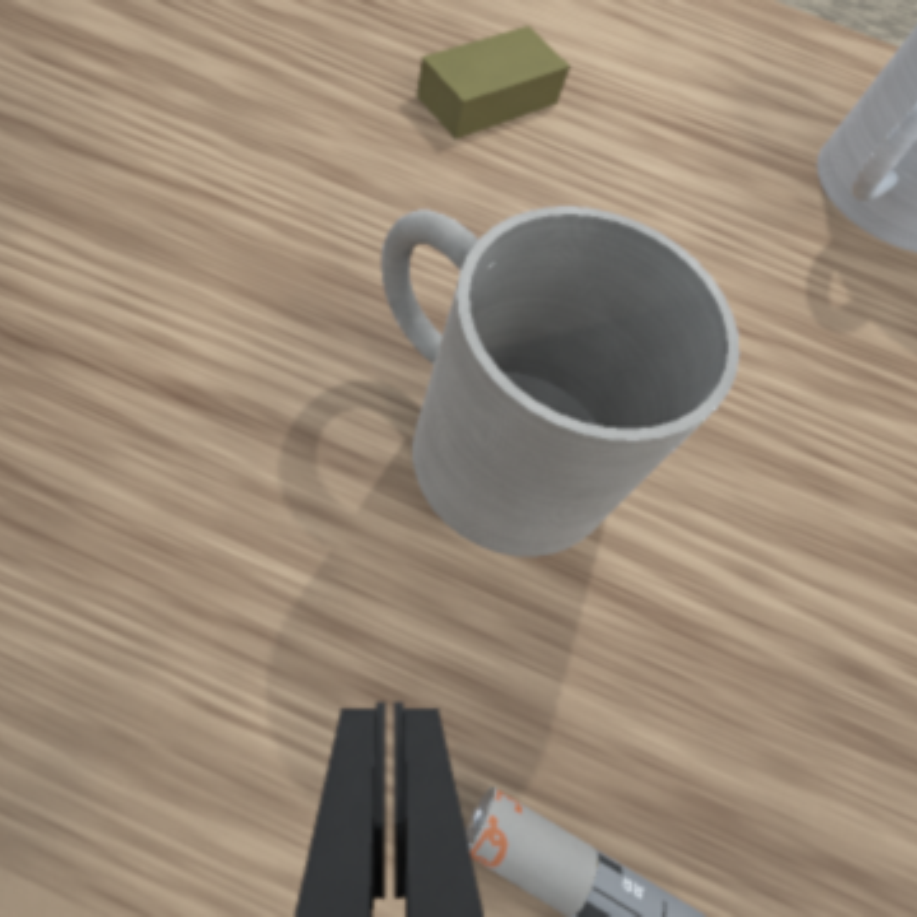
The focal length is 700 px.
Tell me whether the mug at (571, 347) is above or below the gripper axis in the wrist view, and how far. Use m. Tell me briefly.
Jog 0.002 m up.
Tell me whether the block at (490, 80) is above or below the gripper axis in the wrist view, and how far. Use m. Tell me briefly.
Jog 0.082 m up.
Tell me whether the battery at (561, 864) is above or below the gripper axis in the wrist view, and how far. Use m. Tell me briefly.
Jog 0.090 m down.
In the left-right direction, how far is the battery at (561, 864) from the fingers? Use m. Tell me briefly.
Something like 0.043 m right.
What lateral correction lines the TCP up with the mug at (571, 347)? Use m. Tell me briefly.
0.065 m right, more or less.
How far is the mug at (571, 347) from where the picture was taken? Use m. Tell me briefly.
0.249 m.
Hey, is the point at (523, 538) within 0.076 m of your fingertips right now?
No
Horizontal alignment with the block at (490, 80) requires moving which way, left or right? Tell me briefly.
Right, I think.
